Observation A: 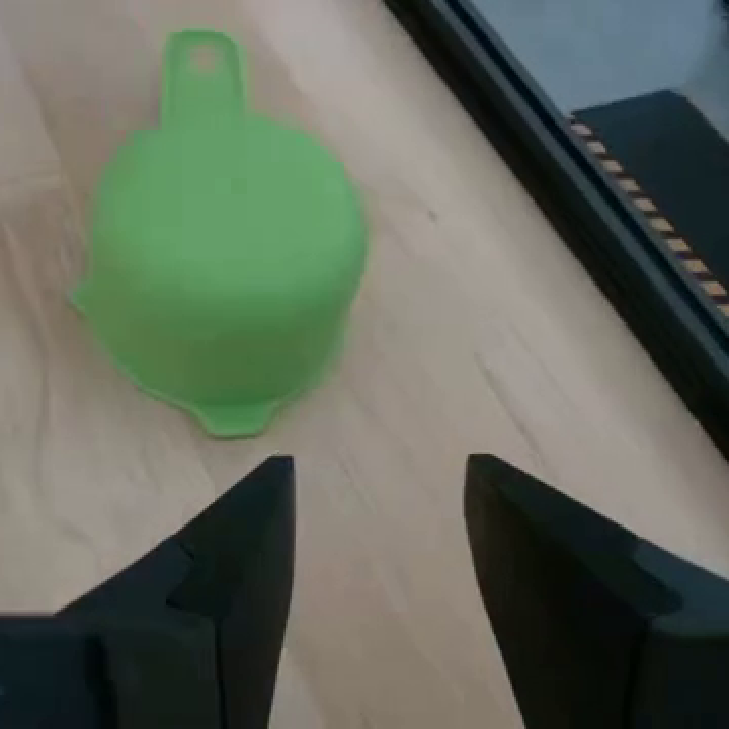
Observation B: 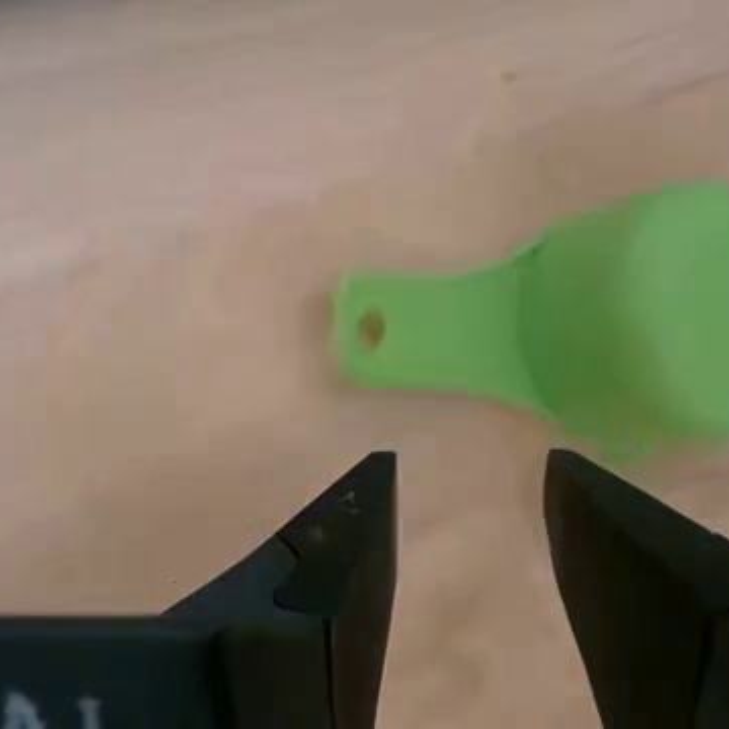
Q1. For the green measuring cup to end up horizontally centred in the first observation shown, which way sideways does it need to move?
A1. Right.

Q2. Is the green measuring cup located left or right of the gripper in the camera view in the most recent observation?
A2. Right.

